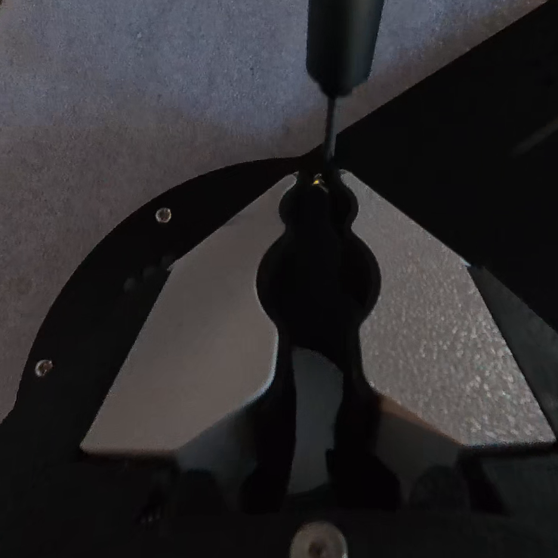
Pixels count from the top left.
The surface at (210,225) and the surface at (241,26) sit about 0.080 m from each other.
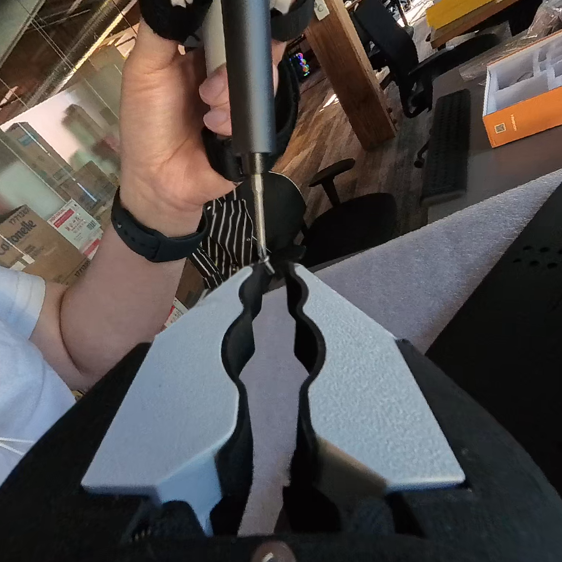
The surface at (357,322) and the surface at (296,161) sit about 4.510 m from each other.
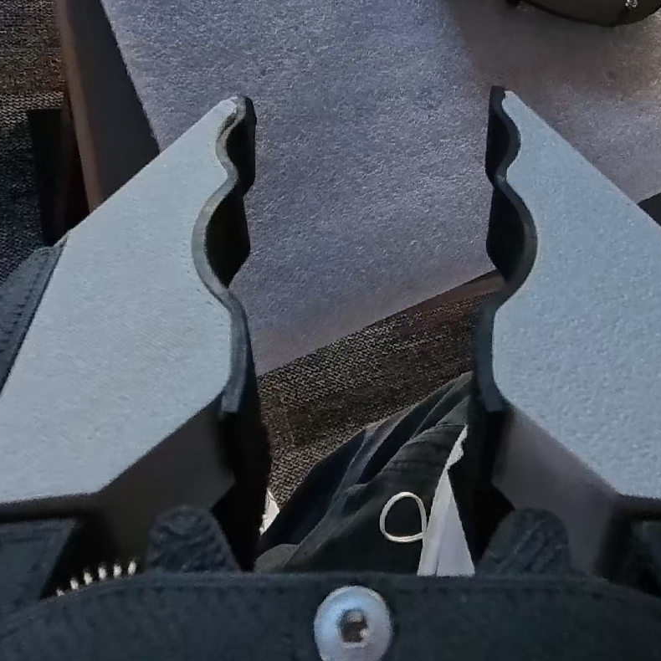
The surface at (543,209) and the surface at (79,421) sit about 0.065 m from each other.
